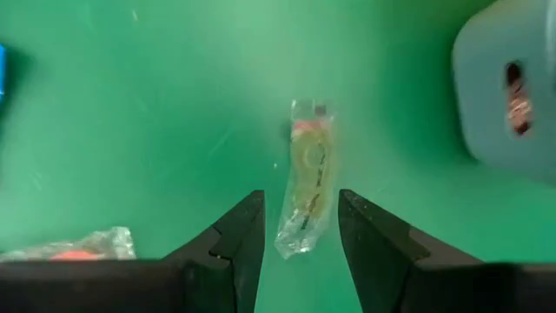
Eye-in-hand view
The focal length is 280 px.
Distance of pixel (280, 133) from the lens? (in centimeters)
Depth: 14.9 centimeters.

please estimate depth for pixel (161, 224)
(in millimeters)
The camera is 145 millimeters from pixel (161, 224).

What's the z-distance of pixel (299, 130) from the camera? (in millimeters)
150 millimeters.

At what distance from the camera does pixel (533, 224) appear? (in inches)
It's 7.1 inches away.

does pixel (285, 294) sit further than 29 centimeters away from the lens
No

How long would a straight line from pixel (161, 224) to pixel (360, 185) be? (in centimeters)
About 11.0 centimeters.

